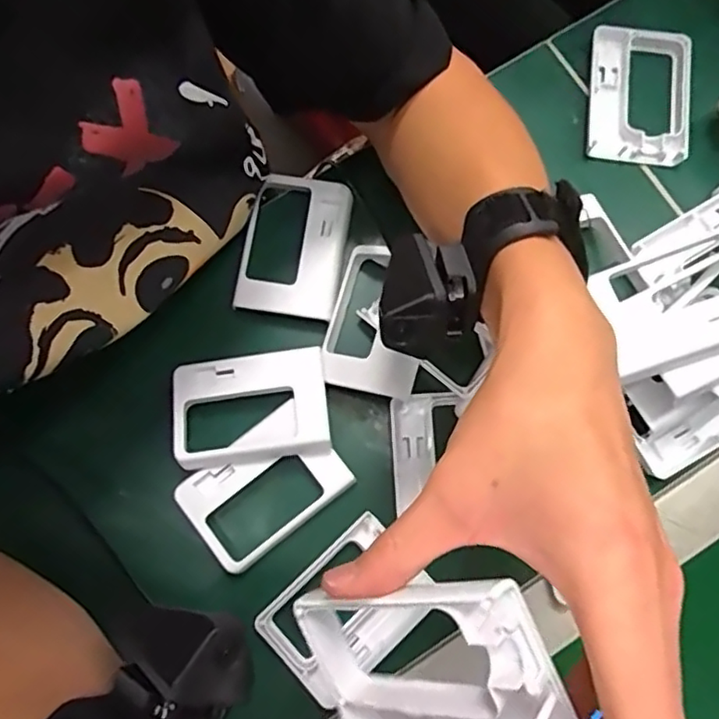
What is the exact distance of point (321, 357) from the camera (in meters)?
0.382

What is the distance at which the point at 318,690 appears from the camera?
35.9cm

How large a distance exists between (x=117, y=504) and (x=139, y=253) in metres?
0.160

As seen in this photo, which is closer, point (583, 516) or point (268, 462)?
point (583, 516)

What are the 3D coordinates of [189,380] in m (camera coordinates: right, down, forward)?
(-0.106, 0.013, 0.383)

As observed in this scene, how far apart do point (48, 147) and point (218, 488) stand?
21.9 cm

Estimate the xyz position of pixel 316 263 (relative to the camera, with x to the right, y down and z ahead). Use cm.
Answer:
(-2.8, -6.2, 40.1)

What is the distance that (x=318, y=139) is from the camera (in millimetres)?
542

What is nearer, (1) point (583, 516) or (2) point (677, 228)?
(1) point (583, 516)

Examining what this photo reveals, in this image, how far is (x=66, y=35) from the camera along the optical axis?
21.8cm

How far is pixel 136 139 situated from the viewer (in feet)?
0.794

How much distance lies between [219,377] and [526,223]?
217mm

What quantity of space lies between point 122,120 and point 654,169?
354 mm

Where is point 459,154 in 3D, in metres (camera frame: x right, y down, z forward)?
(0.051, -0.106, 0.317)

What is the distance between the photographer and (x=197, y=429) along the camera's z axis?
0.389 metres

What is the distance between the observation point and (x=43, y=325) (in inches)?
11.35

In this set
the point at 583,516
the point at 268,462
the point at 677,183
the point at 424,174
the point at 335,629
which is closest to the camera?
the point at 583,516

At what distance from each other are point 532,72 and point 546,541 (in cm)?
39.4

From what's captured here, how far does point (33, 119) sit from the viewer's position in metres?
0.219

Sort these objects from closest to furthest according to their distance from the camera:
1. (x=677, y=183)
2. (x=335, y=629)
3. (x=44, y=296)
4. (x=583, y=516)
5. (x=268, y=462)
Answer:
(x=583, y=516), (x=335, y=629), (x=44, y=296), (x=268, y=462), (x=677, y=183)

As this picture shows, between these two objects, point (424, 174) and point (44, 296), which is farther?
point (424, 174)

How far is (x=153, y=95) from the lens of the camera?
243 mm

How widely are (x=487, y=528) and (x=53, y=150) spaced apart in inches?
7.86
